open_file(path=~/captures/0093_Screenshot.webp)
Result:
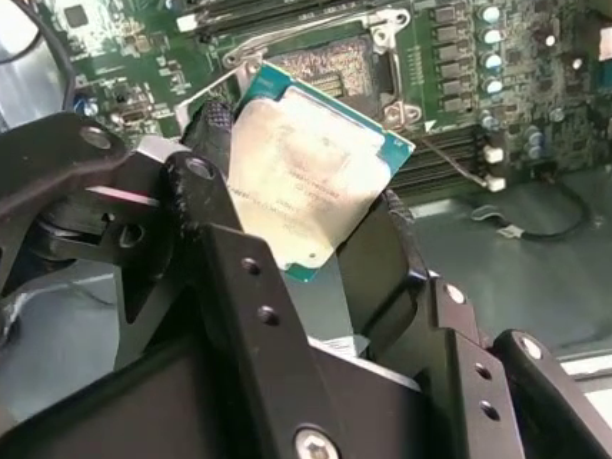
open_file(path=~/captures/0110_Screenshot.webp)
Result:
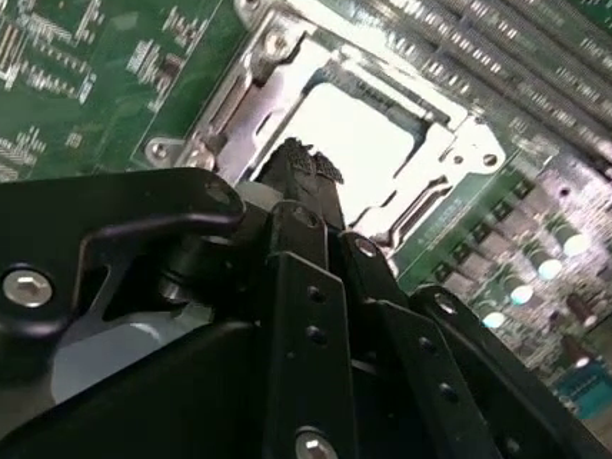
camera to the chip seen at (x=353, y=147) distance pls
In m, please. ~0.179 m.
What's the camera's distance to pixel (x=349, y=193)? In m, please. ~0.188 m.
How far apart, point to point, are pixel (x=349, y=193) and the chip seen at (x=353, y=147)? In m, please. ~0.016 m.
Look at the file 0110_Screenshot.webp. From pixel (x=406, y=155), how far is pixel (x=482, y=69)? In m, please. ~0.034 m.
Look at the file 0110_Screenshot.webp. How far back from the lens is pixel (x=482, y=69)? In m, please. ~0.175 m.
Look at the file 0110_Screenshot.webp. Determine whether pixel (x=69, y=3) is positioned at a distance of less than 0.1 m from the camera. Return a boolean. False
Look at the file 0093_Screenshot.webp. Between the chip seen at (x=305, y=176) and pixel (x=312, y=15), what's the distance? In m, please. ~0.184 m.
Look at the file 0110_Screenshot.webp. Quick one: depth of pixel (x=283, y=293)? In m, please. ~0.089 m.
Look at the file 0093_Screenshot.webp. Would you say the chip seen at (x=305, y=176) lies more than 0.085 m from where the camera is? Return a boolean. True
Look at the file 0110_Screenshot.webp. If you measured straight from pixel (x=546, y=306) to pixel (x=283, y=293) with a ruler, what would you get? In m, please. ~0.174 m.
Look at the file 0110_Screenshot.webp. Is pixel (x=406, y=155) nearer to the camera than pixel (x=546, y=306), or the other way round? Pixel (x=406, y=155).
